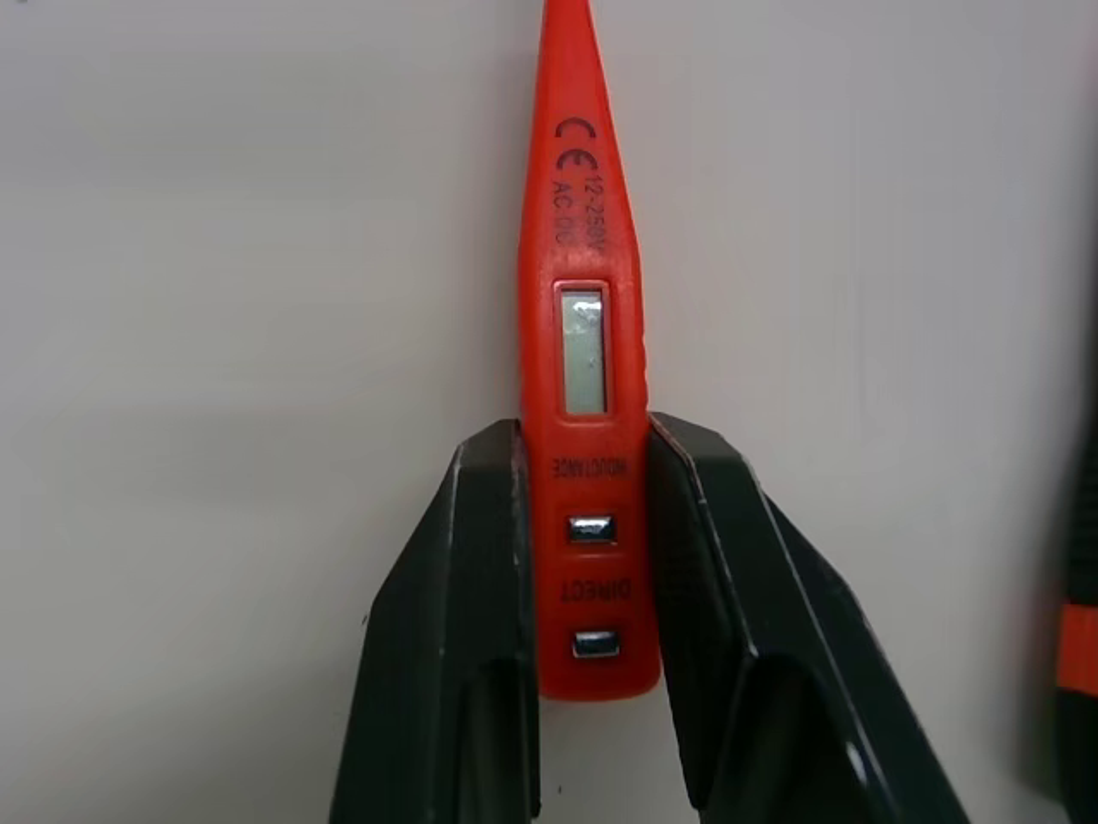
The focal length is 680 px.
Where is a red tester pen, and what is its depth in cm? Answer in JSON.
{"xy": [584, 342], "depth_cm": 8.7}
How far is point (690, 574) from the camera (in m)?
0.068
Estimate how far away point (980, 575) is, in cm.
10.8
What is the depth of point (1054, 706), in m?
0.106
